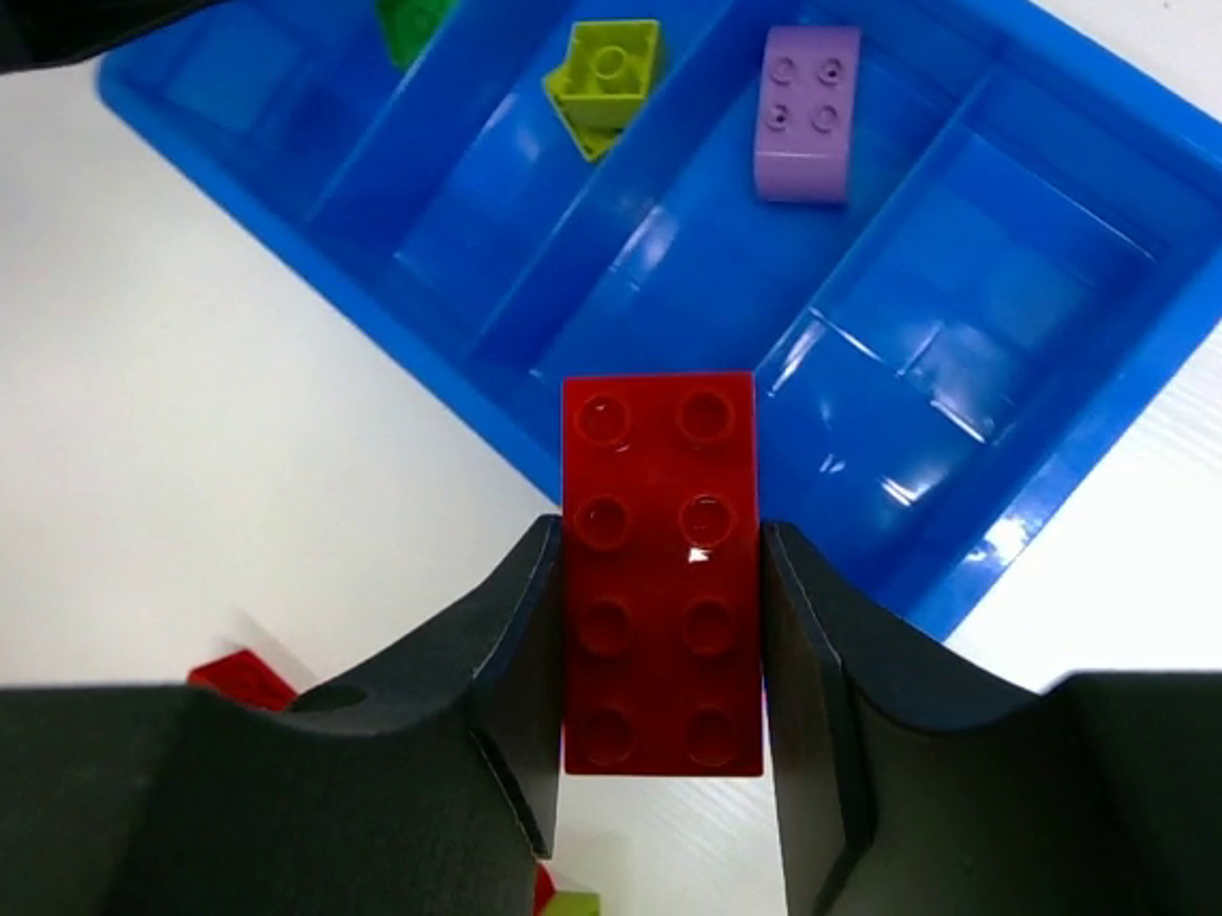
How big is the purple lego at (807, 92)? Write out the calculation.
Actual size: about 5.8 cm
Endpoints: (798, 200), (814, 28)
Apparent size = sqrt((814 - 798)^2 + (200 - 28)^2) = 173 px
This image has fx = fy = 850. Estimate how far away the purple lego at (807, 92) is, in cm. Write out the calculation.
Distance = focal length * actual size / apparent size = 850 * 5.8 / 173 = 28.5 cm
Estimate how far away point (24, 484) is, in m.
0.41
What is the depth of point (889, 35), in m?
0.29
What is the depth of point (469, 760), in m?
0.07
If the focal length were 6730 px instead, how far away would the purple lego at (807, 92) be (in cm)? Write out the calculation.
Distance = focal length * actual size / apparent size = 6730 * 5.8 / 173 = 225.6 cm
